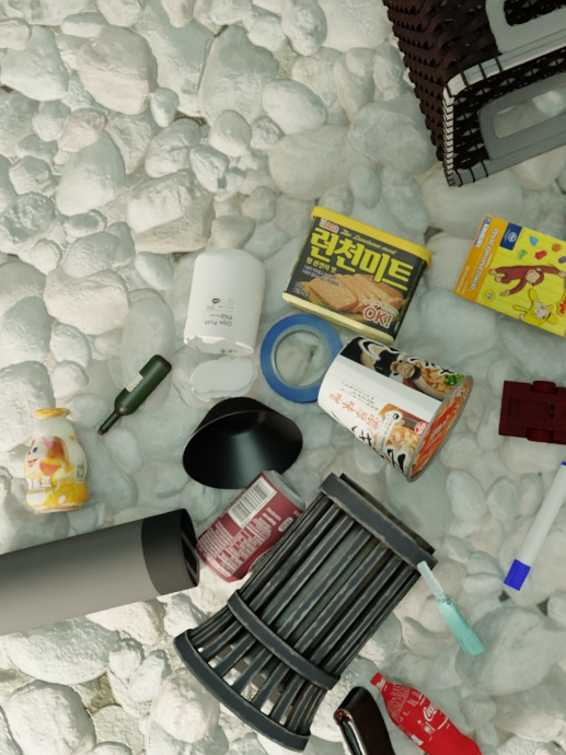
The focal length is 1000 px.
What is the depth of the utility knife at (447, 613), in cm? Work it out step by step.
Edges: (416, 565), (478, 655)
True size across the line of sight ≈ 10.8 cm
Size in pixels = √((478 − 416)² + (655 − 565)²) = 109 px
Depth = focal length × true size ÷ size in pixels = 1000 × 10.8 ÷ 109 = 99.1 cm
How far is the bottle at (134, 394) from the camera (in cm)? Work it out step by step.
Edges: (165, 359), (98, 434)
True size across the line of sight ≈ 10.7 cm
Size in pixels = √((165 − 98)² + (434 − 359)²) = 101 px
Depth = focal length × true size ÷ size in pixels = 1000 × 10.7 ÷ 101 = 105.9 cm
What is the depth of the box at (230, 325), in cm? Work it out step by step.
Edges: (230, 249), (214, 400)
True size across the line of sight ≈ 15.9 cm
Size in pixels = √((230 − 214)² + (400 − 249)²) = 152 px
Depth = focal length × true size ÷ size in pixels = 1000 × 15.9 ÷ 152 = 104.6 cm
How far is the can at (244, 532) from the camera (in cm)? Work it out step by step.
Edges: (288, 486), (209, 568)
True size across the line of sight ≈ 11.8 cm
Size in pixels = √((288 − 209)² + (568 − 486)²) = 114 px
Depth = focal length × true size ÷ size in pixels = 1000 × 11.8 ÷ 114 = 103.5 cm
